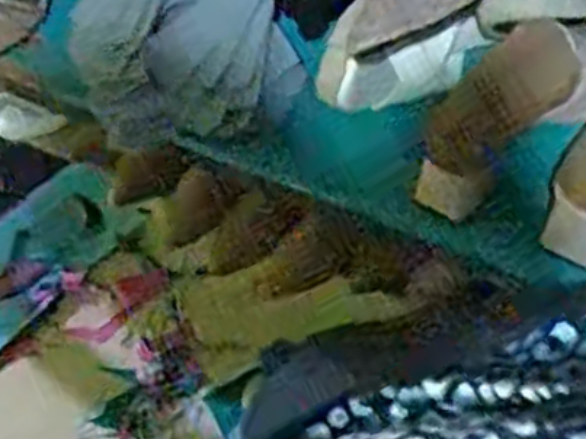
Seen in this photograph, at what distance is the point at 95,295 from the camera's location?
4.739ft

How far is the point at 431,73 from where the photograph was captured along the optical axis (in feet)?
2.632

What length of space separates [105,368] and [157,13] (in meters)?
0.726

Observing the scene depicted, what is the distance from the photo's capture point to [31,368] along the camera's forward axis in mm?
1406

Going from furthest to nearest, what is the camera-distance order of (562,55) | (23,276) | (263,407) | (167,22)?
(23,276), (263,407), (167,22), (562,55)

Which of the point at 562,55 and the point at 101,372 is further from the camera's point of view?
the point at 101,372

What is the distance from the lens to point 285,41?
32.88 inches

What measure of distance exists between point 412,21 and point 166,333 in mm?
835

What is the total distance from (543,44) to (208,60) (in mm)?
274

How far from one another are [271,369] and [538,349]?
0.625 m

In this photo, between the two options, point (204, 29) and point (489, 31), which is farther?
point (204, 29)

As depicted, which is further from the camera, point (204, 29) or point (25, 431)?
point (25, 431)

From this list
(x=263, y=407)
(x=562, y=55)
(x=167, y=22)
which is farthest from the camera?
(x=263, y=407)

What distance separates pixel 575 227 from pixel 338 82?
213 millimetres

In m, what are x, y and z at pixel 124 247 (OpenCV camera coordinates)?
(-0.260, 0.044, 1.457)

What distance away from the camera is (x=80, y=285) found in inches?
57.45

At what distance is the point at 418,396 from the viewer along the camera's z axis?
72.0 centimetres

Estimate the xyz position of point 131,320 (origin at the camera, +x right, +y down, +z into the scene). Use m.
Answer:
(-0.242, 0.152, 1.419)

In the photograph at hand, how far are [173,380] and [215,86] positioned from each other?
673 millimetres

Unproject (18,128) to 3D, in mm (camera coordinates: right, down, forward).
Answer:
(-391, -129, 1334)

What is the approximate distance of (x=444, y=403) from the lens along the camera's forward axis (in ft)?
2.316

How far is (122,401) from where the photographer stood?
136.6 centimetres

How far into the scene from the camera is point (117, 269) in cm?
146.2
